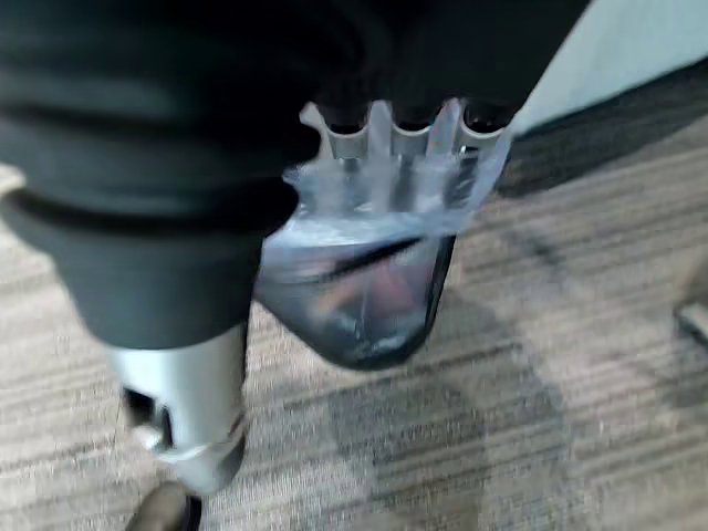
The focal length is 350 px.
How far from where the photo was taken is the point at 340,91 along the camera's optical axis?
8.0 centimetres

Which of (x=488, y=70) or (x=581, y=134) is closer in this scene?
(x=488, y=70)

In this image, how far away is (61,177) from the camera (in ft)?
0.282

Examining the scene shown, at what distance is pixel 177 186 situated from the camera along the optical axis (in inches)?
3.50

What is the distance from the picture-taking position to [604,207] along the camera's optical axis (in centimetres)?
48.7

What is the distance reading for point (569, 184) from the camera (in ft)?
1.669

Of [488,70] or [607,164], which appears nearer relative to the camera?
[488,70]

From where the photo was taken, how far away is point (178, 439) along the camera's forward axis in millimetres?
157

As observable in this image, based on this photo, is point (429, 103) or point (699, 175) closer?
point (429, 103)

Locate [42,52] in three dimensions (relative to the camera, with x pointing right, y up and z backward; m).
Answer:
(-0.060, 0.047, -0.069)

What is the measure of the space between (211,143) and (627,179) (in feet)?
2.063

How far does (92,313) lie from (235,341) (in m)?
0.049

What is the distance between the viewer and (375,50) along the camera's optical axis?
67mm

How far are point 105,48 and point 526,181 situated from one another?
1.829 feet

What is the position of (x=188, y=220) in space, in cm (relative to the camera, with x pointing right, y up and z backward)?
(-4.2, 1.7, -9.7)

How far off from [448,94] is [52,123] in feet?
0.295

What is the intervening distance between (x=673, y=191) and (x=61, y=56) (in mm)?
687

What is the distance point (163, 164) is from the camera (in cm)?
8.4

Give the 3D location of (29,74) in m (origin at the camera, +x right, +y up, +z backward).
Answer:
(-0.066, 0.044, -0.072)

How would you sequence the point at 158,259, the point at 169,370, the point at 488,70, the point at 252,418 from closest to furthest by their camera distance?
the point at 488,70 < the point at 158,259 < the point at 169,370 < the point at 252,418

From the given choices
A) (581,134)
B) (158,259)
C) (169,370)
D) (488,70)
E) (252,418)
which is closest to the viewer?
(488,70)

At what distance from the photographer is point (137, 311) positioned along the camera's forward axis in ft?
0.367

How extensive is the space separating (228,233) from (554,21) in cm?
9.2
